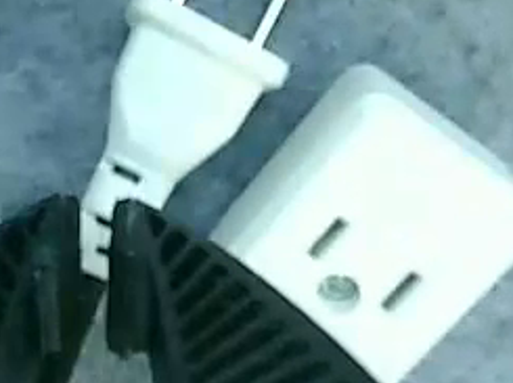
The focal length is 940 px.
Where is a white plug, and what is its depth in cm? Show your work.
Location: (191, 78)
Edge pixels: (122, 53), (222, 144)
Size in the image = sqrt((222 - 122)^2 + (144 - 53)^2) = 135 px
Physical size ≈ 1.9 cm
Distance = focal length * physical size / size in the image = 940 * 1.9 / 135 = 13.2 cm
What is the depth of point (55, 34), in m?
0.142
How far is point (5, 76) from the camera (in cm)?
14.2
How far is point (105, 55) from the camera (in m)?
0.142
